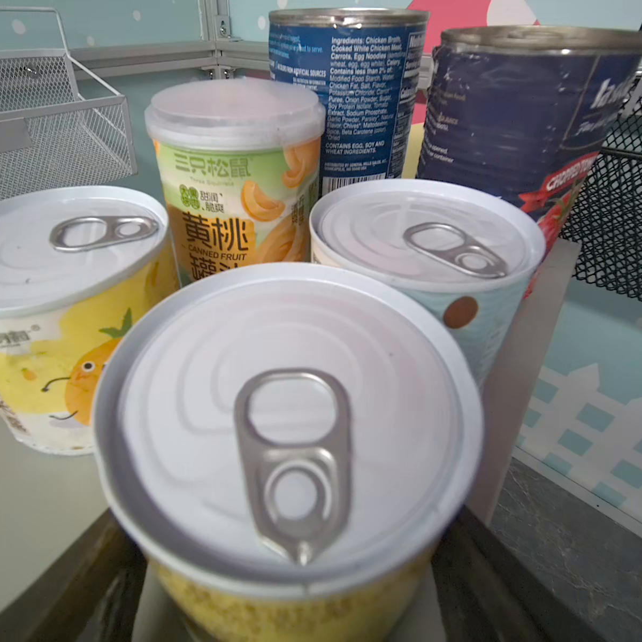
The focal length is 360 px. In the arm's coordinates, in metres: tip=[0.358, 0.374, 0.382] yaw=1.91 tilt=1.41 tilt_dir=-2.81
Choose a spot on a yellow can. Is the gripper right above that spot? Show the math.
Yellow can: at (284, 422)
Going straight down, the gripper lands at: (284, 512)
Error right in the picture: about 0.000 m
Error up in the picture: about -0.005 m, after correcting for the viewing angle (in raw pixels, the point is above the landing spot)
Picture right, in the arm's axes = (cos(yaw), sin(yaw)) = (cos(1.91), sin(1.91)) = (-0.333, 0.943)
Picture up, in the arm's axes = (-sin(yaw), cos(yaw)) = (-0.943, -0.333)
Move = error right * picture right + error up * picture up = 0.000 * (-0.333, 0.943) + (-0.005) * (-0.943, -0.333) = (0.005, 0.002) m
New position = tip + move = (0.358, 0.374) + (0.005, 0.002) = (0.363, 0.376) m
Length of the move = sqrt(0.005^2 + 0.002^2) = 0.005 m
Lined up (within 0.02 m)? 0.005 < 0.02, so yes
